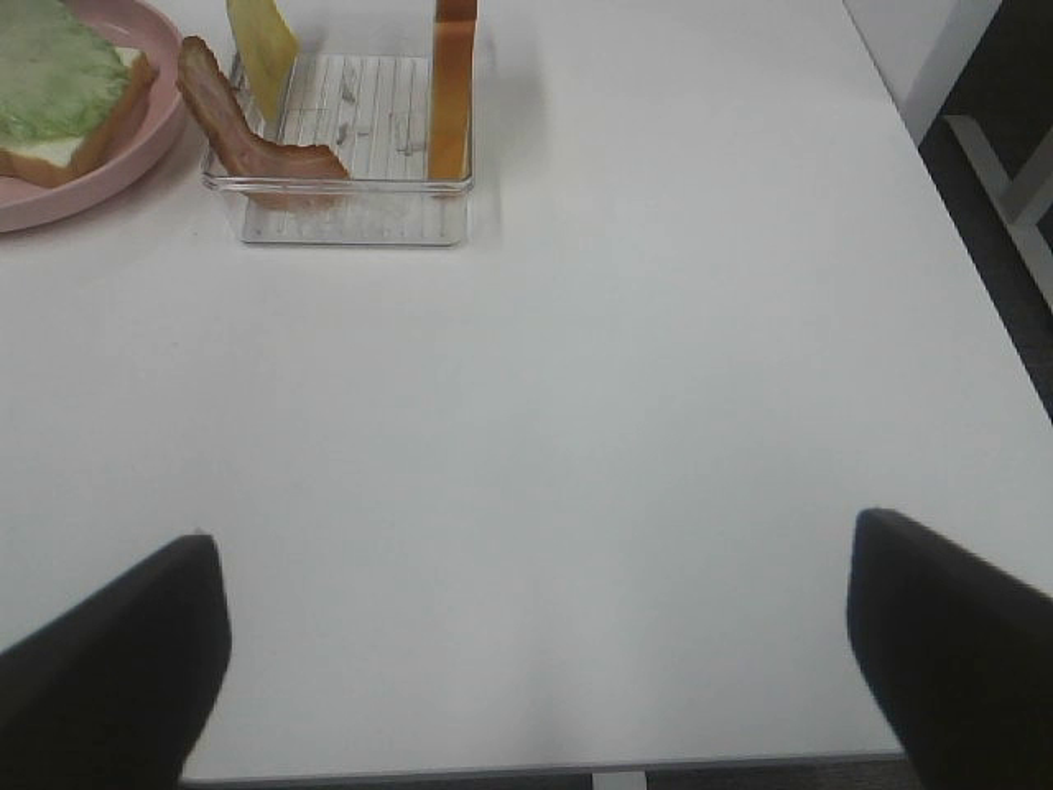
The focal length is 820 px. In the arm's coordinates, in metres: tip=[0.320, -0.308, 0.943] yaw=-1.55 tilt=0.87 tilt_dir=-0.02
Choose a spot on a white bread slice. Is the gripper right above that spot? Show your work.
White bread slice: pixel (53, 163)
Going straight down, the gripper lands at: (478, 729)
Error right in the image ≈ -0.227 m
Error up in the image ≈ 0.271 m
Image right, in the arm's axes = (cos(yaw), sin(yaw)) = (cos(-1.55), sin(-1.55)) = (0.021, -1.000)
Image up, in the arm's axes = (-sin(yaw), cos(yaw)) = (1.000, 0.021)
Move = error right · image right + error up · image up = -0.227 · (0.021, -1.000) + 0.271 · (1.000, 0.021) = (0.266, 0.233) m
Target = tip + move = (0.320, -0.308) + (0.266, 0.233) = (0.586, -0.075) m
Length of the move = √(0.266² + 0.233²) = 0.354 m
Lined up (within 0.02 m)? 0.354 ≥ 0.02, so no
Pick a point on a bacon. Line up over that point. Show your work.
Bacon: pixel (247, 155)
Going straight down, the gripper lands at: (478, 729)
Error right in the image ≈ -0.127 m
Error up in the image ≈ 0.274 m
Image right, in the arm's axes = (cos(yaw), sin(yaw)) = (cos(-1.55), sin(-1.55)) = (0.021, -1.000)
Image up, in the arm's axes = (-sin(yaw), cos(yaw)) = (1.000, 0.021)
Move = error right · image right + error up · image up = -0.127 · (0.021, -1.000) + 0.274 · (1.000, 0.021) = (0.271, 0.133) m
Target = tip + move = (0.320, -0.308) + (0.271, 0.133) = (0.591, -0.175) m
Length of the move = √(0.271² + 0.133²) = 0.302 m
Lined up already (within 0.02 m)? 0.302 ≥ 0.02, so no
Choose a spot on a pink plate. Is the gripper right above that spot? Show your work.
Pink plate: pixel (45, 204)
Going straight down, the gripper lands at: (478, 729)
Error right in the image ≈ -0.223 m
Error up in the image ≈ 0.242 m
Image right, in the arm's axes = (cos(yaw), sin(yaw)) = (cos(-1.55), sin(-1.55)) = (0.021, -1.000)
Image up, in the arm's axes = (-sin(yaw), cos(yaw)) = (1.000, 0.021)
Move = error right · image right + error up · image up = -0.223 · (0.021, -1.000) + 0.242 · (1.000, 0.021) = (0.237, 0.228) m
Target = tip + move = (0.320, -0.308) + (0.237, 0.228) = (0.557, -0.080) m
Length of the move = √(0.237² + 0.228²) = 0.329 m
Lined up (within 0.02 m)? 0.329 ≥ 0.02, so no
